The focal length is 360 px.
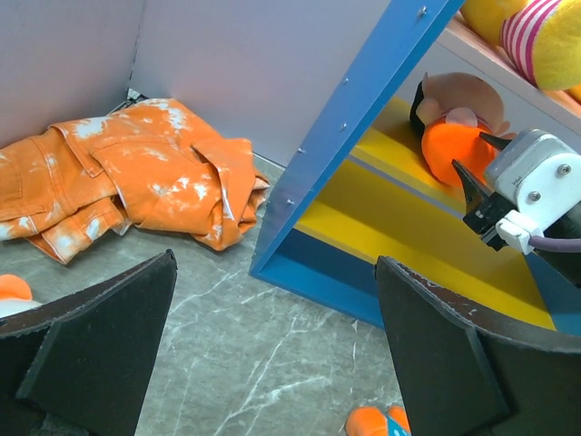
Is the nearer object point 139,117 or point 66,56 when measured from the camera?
point 66,56

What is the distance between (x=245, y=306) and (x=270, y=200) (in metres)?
0.21

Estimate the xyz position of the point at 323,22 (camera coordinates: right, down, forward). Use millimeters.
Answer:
(55, -317, 565)

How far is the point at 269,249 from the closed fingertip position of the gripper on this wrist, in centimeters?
35.6

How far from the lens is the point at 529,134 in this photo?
0.677 feet

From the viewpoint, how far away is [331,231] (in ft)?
1.57

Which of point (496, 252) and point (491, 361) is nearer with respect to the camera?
point (491, 361)

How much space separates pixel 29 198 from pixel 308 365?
41.8 centimetres

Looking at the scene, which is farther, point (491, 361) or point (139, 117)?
point (139, 117)

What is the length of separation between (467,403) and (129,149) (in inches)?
20.02

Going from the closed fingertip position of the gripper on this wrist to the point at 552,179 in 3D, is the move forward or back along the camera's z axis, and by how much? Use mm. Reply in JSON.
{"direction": "forward", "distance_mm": 52}

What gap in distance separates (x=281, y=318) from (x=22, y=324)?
18.56 inches

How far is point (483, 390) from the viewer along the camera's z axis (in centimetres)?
6.6

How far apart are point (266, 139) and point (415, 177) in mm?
405

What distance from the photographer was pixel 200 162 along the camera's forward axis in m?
0.57

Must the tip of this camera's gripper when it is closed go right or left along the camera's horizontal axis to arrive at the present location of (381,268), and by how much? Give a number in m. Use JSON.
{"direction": "right", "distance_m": 0.042}

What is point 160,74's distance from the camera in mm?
668

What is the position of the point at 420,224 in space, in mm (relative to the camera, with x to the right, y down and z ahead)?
(219, 8, 590)

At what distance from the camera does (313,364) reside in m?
0.50

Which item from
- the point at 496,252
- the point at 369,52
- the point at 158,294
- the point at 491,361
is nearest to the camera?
the point at 491,361

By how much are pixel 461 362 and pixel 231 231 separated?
44.3cm

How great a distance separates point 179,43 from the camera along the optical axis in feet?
2.05

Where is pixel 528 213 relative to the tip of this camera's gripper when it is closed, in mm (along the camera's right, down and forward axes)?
(150, -22, 63)

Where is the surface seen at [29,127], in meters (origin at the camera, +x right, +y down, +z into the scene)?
(-0.338, -0.120, 0.457)

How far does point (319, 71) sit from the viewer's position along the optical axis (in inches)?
24.35

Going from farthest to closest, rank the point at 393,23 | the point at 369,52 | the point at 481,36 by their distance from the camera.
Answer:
1. the point at 369,52
2. the point at 393,23
3. the point at 481,36

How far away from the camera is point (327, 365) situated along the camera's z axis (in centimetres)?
51.3
